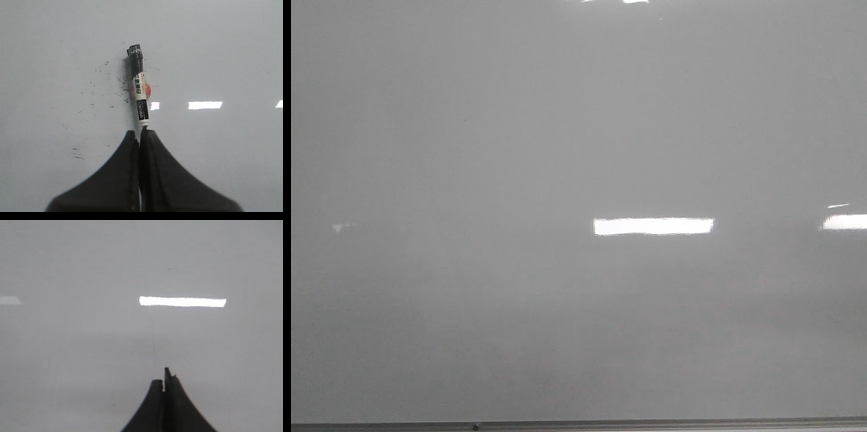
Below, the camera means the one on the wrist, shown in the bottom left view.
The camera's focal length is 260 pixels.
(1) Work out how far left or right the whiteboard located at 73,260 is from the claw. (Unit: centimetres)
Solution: 11.1 to the left
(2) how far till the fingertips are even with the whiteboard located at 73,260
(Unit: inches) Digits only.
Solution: 8.8
